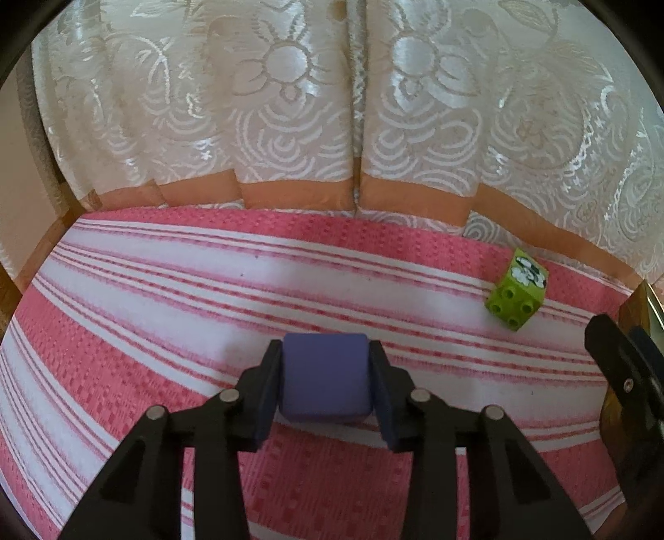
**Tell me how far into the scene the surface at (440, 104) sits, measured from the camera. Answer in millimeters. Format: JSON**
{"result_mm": 105}

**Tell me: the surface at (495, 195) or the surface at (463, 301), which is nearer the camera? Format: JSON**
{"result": "surface at (463, 301)"}

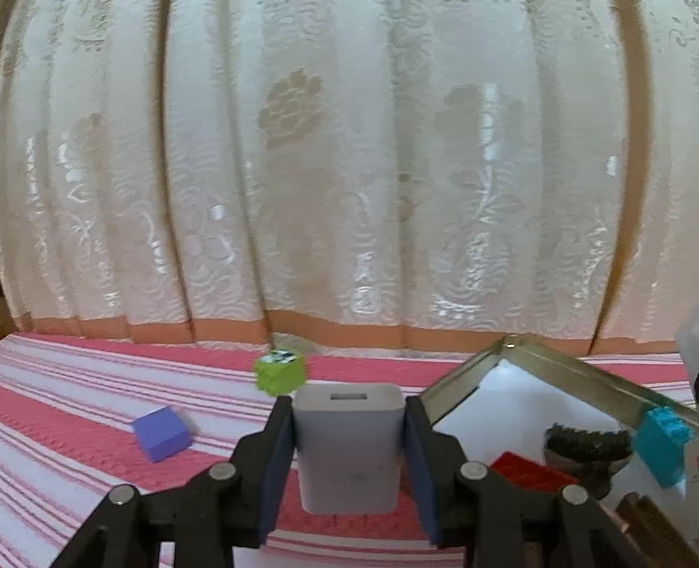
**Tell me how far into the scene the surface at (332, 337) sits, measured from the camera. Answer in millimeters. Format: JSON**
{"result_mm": 386}

